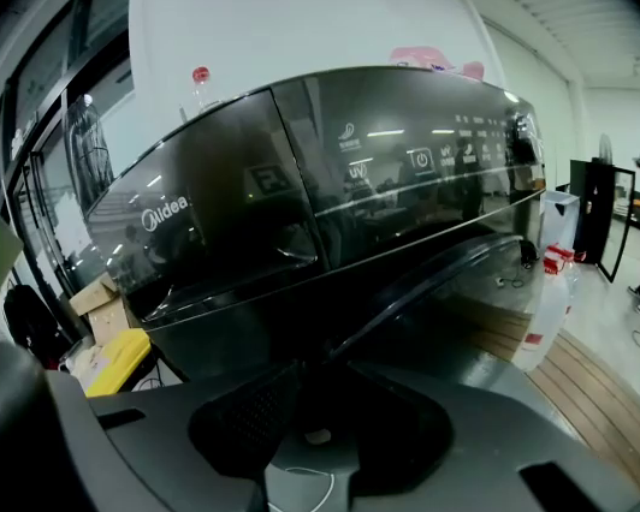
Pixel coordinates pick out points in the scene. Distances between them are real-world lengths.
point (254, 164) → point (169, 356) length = 215 mm
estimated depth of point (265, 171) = 108 mm
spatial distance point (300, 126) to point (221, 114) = 50 mm
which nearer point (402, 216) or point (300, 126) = point (300, 126)
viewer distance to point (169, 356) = 151 mm
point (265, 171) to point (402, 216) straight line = 101 mm
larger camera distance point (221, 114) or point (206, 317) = point (206, 317)
